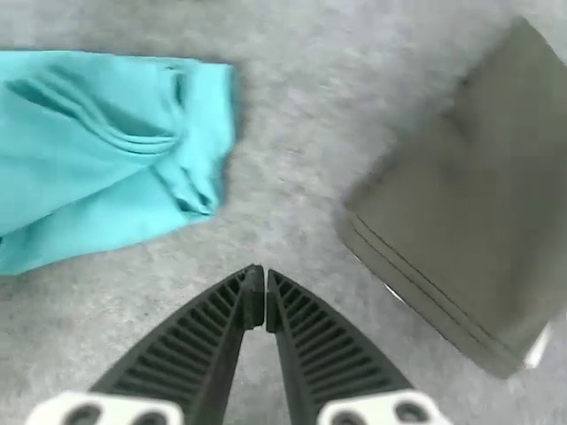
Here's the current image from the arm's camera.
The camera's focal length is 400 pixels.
The camera is separated from the spot at (361, 72) by 10.5 in.
The distance between the lens and the spot at (299, 73) is 10.5 in.
The range from the camera to the spot at (404, 357) is 11.2 in.
The camera is separated from the spot at (97, 372) by 10.9 in.
Seen from the camera, the spot at (455, 385) lies at a depth of 11.4 in.
